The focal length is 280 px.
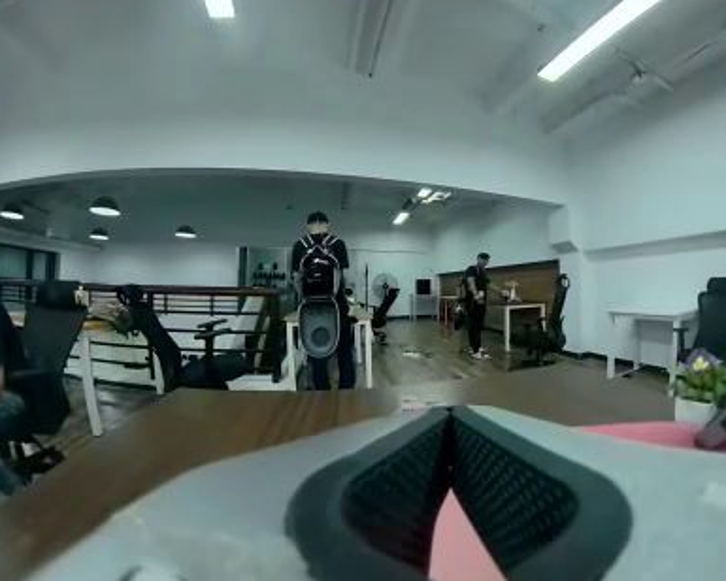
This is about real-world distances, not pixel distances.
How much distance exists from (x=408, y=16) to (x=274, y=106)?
151.9 cm

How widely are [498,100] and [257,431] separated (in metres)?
3.493

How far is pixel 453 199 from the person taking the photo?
199.20 inches

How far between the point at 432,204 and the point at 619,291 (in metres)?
3.543

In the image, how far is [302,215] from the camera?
516.3 centimetres

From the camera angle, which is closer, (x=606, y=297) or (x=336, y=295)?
(x=336, y=295)

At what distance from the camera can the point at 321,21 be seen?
1.984m

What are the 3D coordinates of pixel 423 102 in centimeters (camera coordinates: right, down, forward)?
(57.3, -204.9, 265.4)

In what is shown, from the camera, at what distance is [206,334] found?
188.1 cm

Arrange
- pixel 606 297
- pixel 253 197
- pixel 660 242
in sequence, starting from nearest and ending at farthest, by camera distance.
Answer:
1. pixel 660 242
2. pixel 606 297
3. pixel 253 197

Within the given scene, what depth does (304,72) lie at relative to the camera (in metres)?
2.512

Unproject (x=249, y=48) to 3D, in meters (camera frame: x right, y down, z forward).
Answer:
(-1.306, -2.387, 2.333)

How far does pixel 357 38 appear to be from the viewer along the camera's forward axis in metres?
2.071

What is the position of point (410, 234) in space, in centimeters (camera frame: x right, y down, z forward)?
(85.7, -103.7, 517.8)

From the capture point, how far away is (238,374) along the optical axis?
2.053m

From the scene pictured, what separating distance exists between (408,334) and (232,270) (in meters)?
3.568

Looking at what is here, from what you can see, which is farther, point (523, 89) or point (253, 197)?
point (253, 197)

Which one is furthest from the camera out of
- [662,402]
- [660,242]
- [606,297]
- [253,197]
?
[253,197]

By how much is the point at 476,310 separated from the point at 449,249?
6.140ft

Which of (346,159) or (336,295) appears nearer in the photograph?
(336,295)

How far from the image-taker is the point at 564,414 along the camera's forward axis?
0.505 meters

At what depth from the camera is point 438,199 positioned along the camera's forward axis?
4.793 metres

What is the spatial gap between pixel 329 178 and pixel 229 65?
1661mm
